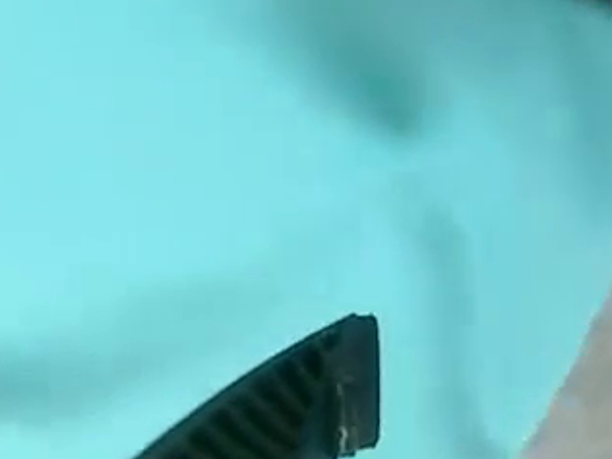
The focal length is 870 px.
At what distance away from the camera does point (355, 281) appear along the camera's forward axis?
182 millimetres

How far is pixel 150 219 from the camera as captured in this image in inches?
7.46

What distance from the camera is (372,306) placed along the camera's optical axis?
7.21 inches

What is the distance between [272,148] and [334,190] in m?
0.015

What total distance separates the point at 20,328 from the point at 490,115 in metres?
0.114

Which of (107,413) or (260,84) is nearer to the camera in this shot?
(260,84)

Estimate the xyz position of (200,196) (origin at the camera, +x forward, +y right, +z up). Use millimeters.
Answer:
(185, -21, 7)

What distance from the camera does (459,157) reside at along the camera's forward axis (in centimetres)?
16.8

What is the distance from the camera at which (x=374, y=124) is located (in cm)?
16.9

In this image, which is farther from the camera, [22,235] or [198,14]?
[22,235]

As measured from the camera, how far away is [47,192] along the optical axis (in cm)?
19.3

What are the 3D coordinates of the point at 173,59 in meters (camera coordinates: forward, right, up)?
(0.176, -0.026, 0.033)

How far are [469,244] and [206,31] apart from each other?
6.6 cm

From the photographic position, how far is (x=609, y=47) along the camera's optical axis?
15.4cm

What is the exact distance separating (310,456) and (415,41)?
84 millimetres

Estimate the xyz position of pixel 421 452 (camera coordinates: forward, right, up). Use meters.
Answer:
(0.193, 0.025, -0.049)

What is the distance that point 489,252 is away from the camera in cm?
17.4

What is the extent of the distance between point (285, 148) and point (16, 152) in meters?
0.057

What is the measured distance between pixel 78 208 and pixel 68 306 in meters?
0.023

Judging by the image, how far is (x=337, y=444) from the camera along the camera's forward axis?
120 mm

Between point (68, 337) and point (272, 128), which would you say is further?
point (68, 337)
